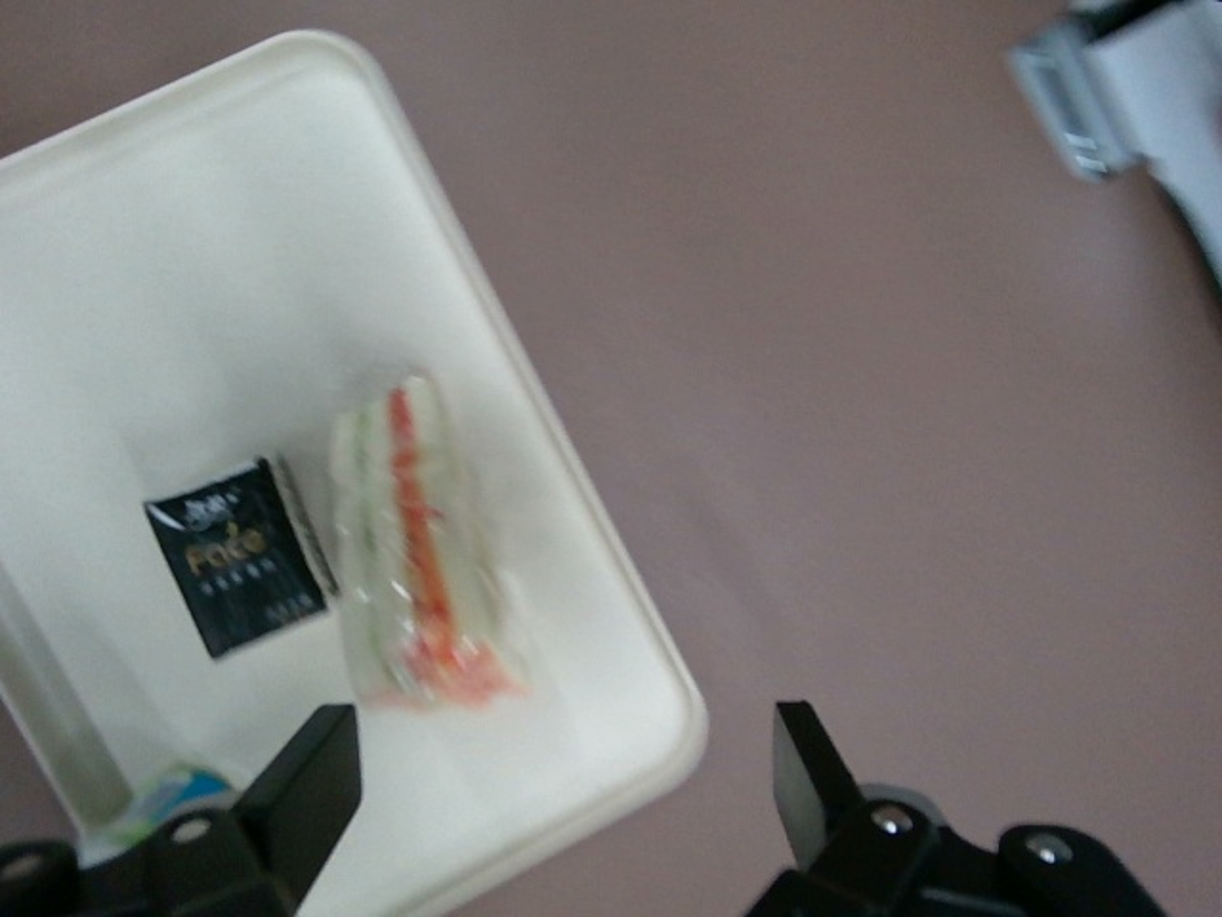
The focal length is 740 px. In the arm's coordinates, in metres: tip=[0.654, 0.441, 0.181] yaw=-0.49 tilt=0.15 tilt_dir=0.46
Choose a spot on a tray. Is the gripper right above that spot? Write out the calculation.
Tray: at (174, 287)
Going straight down, the gripper lands at: (566, 570)
Offset right in the picture ≈ -0.173 m
Offset up in the picture ≈ 0.133 m
Picture right, in the arm's axes = (cos(yaw), sin(yaw)) = (cos(-0.49), sin(-0.49)) = (0.882, -0.471)
Picture up, in the arm's axes = (-sin(yaw), cos(yaw)) = (0.471, 0.882)
Move = offset right * picture right + offset up * picture up = -0.173 * (0.882, -0.471) + 0.133 * (0.471, 0.882) = (-0.090, 0.199) m
Target = tip + move = (0.654, 0.441) + (-0.090, 0.199) = (0.564, 0.640) m
Length of the move = sqrt((-0.090)^2 + 0.199^2) = 0.218 m
Lined up (within 0.02 m)? 0.218 >= 0.02, so no
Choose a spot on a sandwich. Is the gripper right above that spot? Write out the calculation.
Sandwich: at (413, 554)
Going straight down, the gripper lands at: (566, 570)
Offset right in the picture ≈ -0.061 m
Offset up in the picture ≈ 0.015 m
Picture right, in the arm's axes = (cos(yaw), sin(yaw)) = (cos(-0.49), sin(-0.49)) = (0.882, -0.471)
Picture up, in the arm's axes = (-sin(yaw), cos(yaw)) = (0.471, 0.882)
Move = offset right * picture right + offset up * picture up = -0.061 * (0.882, -0.471) + 0.015 * (0.471, 0.882) = (-0.047, 0.042) m
Target = tip + move = (0.654, 0.441) + (-0.047, 0.042) = (0.607, 0.483) m
Length of the move = sqrt((-0.047)^2 + 0.042^2) = 0.063 m
Lined up (within 0.02 m)? 0.063 >= 0.02, so no
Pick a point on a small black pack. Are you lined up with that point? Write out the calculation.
Small black pack: at (241, 554)
Going straight down, the gripper lands at: (566, 570)
Offset right in the picture ≈ -0.135 m
Offset up in the picture ≈ 0.015 m
Picture right, in the arm's axes = (cos(yaw), sin(yaw)) = (cos(-0.49), sin(-0.49)) = (0.882, -0.471)
Picture up, in the arm's axes = (-sin(yaw), cos(yaw)) = (0.471, 0.882)
Move = offset right * picture right + offset up * picture up = -0.135 * (0.882, -0.471) + 0.015 * (0.471, 0.882) = (-0.112, 0.077) m
Target = tip + move = (0.654, 0.441) + (-0.112, 0.077) = (0.542, 0.518) m
Length of the move = sqrt((-0.112)^2 + 0.077^2) = 0.136 m
Lined up (within 0.02 m)? 0.136 >= 0.02, so no
